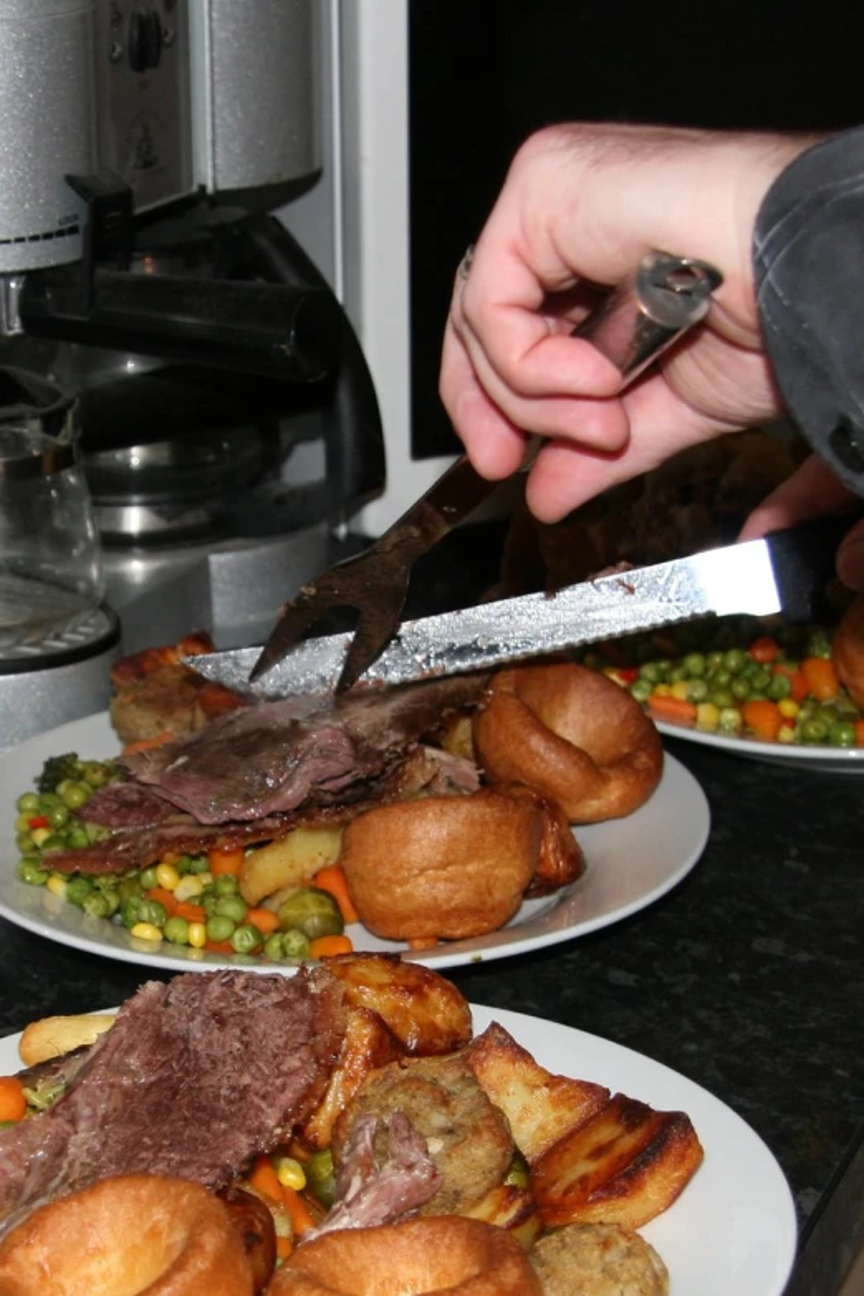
How wide must the gripper open to fit around the yorkshire pudding at [441, 864]?
a) 4 cm
b) 7 cm
Answer: b) 7 cm
Any idea how wide the crispy potato wedge at [616, 1167] is?
a) 2 cm
b) 1 cm
c) 3 cm
Answer: c) 3 cm
depth from camera for the sliced roast beef at [295, 752]
a) 103 cm
b) 73 cm
c) 145 cm
d) 204 cm
Answer: a) 103 cm
Estimate the real-world distance between the sliced roast beef at [295, 752] and the yorkshire pudding at [441, 864].
a) 4 cm
b) 8 cm
Answer: b) 8 cm
Which is nearer to us in this shot, the crispy potato wedge at [616, 1167] or the yorkshire pudding at [441, 864]?
a) the yorkshire pudding
b) the crispy potato wedge
Answer: b) the crispy potato wedge
